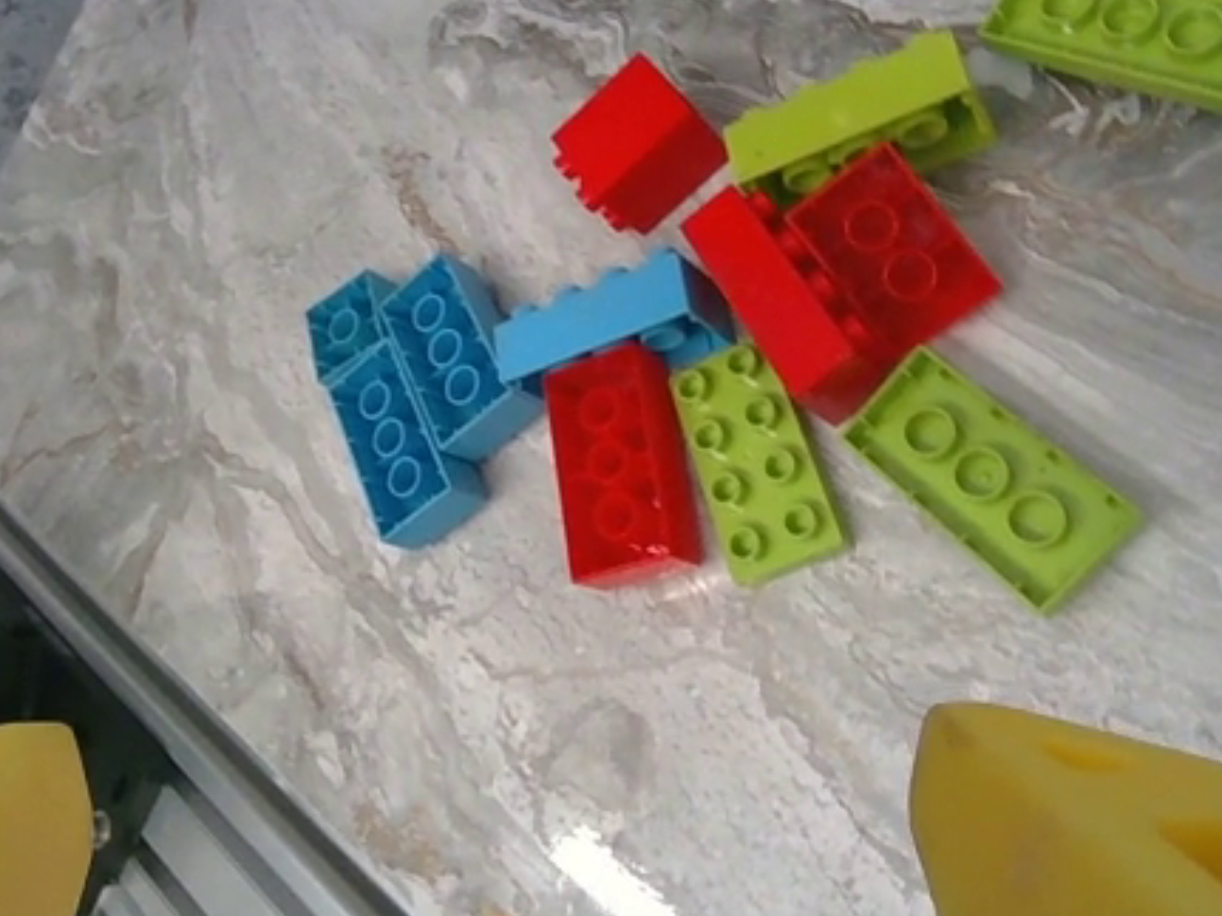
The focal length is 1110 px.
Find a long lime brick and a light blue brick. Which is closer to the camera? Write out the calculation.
Long lime brick: pixel (965, 458), depth ≈ 26.6 cm
Light blue brick: pixel (440, 316), depth ≈ 36.7 cm
Comparison: 26.6 < 36.7
Closer to the camera: long lime brick
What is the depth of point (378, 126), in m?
0.45
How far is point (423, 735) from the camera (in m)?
0.35
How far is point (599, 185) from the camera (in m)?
0.33
